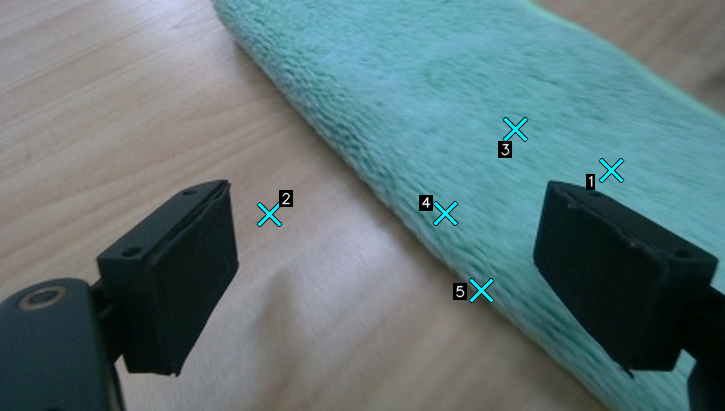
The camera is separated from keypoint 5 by 0.111m.
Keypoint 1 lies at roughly 0.135m from the camera.
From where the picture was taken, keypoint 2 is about 0.138m away.
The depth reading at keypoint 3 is 0.144m.
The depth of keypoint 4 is 0.120m.
